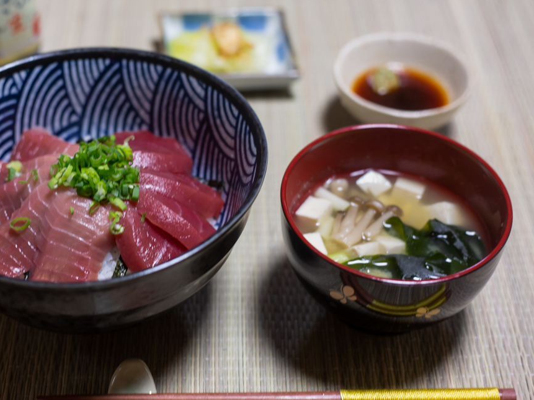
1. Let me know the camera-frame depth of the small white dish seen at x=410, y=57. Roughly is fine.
From where the picture was taken, the small white dish seen at x=410, y=57 is about 51 cm away.
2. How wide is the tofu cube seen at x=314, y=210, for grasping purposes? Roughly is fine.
To grasp the tofu cube seen at x=314, y=210, the gripper must open about 2 cm.
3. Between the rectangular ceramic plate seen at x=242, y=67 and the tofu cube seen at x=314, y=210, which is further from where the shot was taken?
Of the tofu cube seen at x=314, y=210 and the rectangular ceramic plate seen at x=242, y=67, the one with the larger depth is the rectangular ceramic plate.
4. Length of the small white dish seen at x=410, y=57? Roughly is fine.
The estimate for the length of the small white dish seen at x=410, y=57 is 9 cm.
